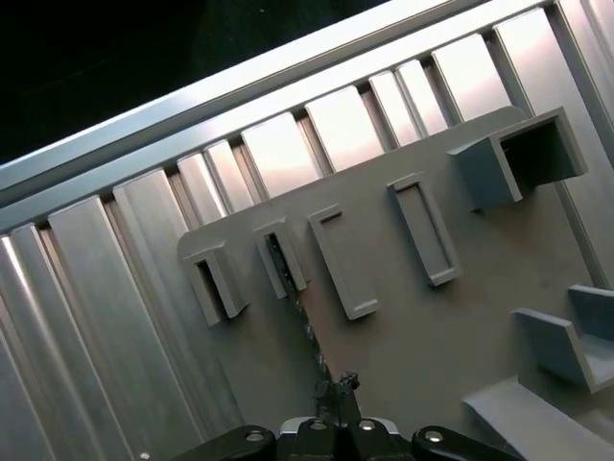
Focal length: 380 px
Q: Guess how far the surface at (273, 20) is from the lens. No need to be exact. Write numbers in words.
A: One hundred five centimetres.
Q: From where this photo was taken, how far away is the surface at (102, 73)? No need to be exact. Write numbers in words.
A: One hundred three centimetres.
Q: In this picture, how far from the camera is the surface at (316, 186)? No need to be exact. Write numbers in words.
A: Twenty-one centimetres.
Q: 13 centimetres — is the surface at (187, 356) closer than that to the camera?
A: No.
